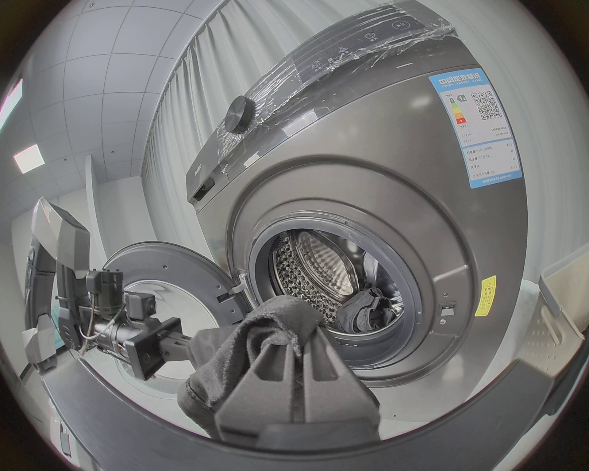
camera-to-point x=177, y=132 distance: 52.4 inches
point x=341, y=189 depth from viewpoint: 6.8 inches
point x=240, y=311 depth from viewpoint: 13.4 inches
